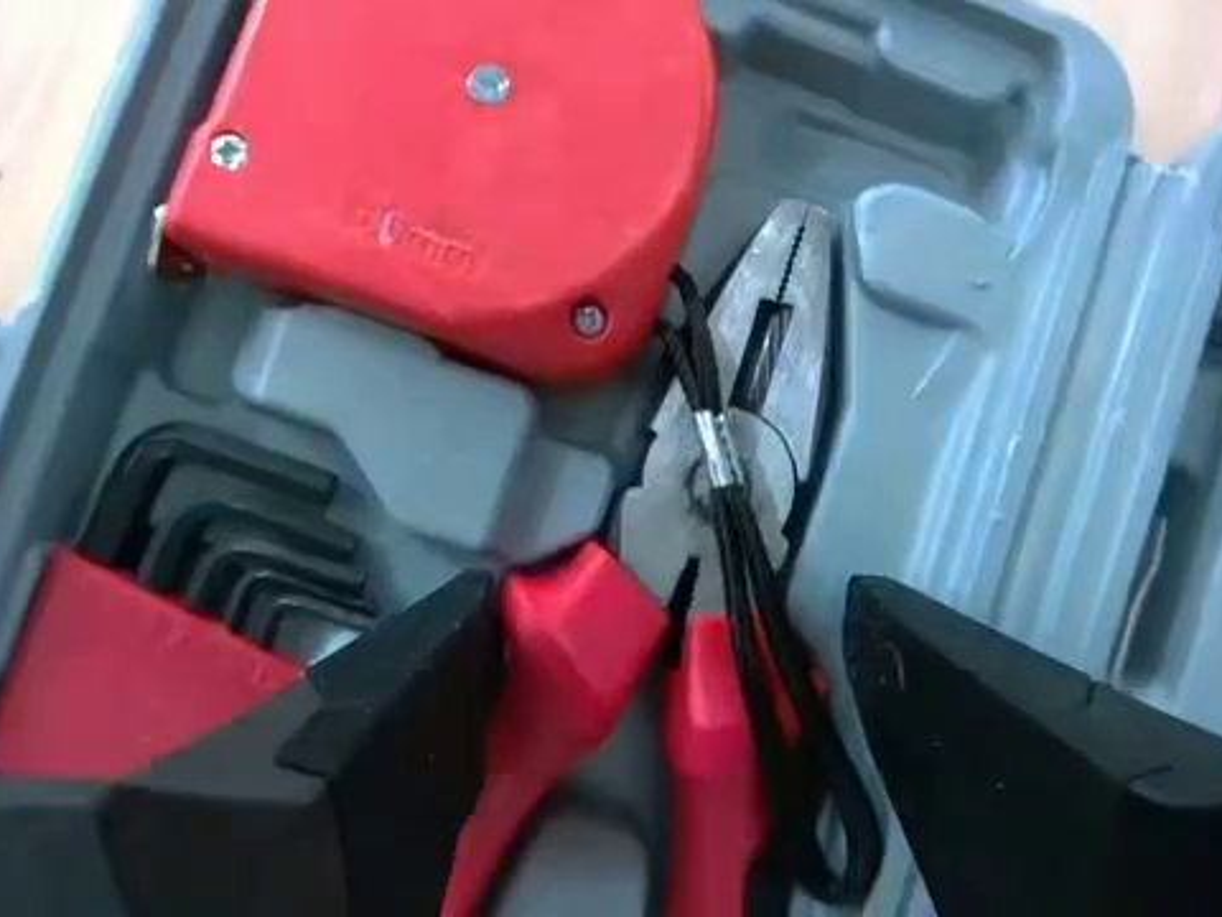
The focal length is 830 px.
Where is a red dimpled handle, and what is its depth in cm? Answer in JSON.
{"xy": [719, 813], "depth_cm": 9.6}
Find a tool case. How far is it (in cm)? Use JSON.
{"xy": [1083, 457], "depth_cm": 9.8}
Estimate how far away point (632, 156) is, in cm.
8.8
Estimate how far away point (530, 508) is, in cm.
9.7
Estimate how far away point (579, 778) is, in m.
0.10
